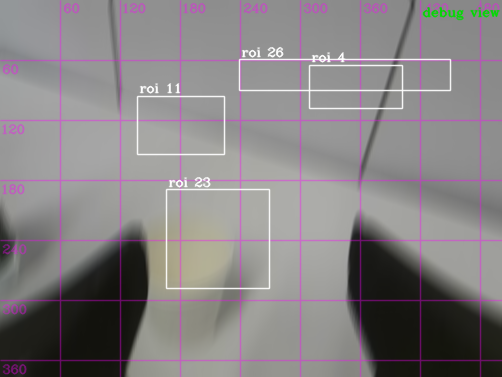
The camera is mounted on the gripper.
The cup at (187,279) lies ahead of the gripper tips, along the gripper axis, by 15.4 cm.
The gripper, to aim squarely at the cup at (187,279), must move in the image down.
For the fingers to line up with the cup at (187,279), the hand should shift 4.8 cm left.
